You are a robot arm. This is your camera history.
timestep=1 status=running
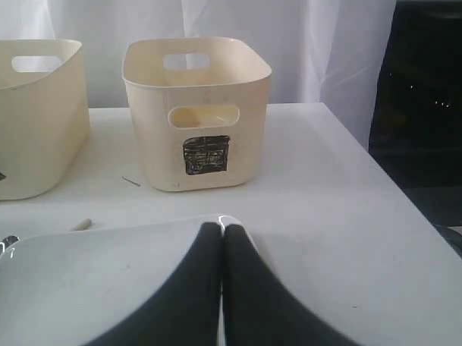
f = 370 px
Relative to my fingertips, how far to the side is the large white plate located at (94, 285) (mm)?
left 112

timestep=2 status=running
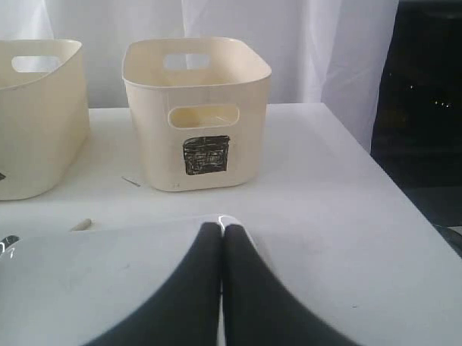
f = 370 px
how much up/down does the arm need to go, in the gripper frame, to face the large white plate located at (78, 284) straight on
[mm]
down 162

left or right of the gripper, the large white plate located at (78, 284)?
left

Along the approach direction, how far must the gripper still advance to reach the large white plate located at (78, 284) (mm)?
174

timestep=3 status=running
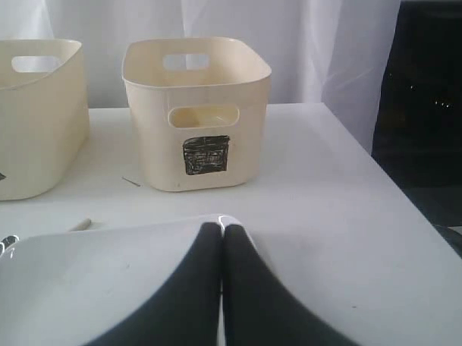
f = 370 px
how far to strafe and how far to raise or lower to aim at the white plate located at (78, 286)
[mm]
left 126, down 162

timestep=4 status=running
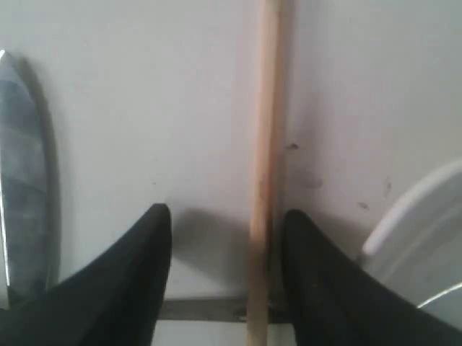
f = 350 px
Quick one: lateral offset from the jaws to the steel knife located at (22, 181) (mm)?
left 71

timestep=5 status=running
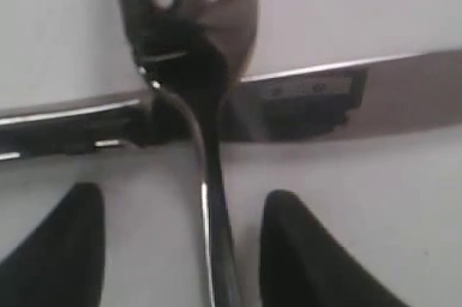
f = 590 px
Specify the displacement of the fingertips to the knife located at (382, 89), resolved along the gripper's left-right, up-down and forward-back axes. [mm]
right 39, up 34, forward 9

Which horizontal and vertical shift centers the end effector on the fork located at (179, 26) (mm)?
left 1, up 47

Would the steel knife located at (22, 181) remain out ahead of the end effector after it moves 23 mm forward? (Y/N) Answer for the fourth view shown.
N

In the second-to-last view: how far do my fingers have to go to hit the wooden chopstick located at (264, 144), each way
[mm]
right 12, up 34, forward 11

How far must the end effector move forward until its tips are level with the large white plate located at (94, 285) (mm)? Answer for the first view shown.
173

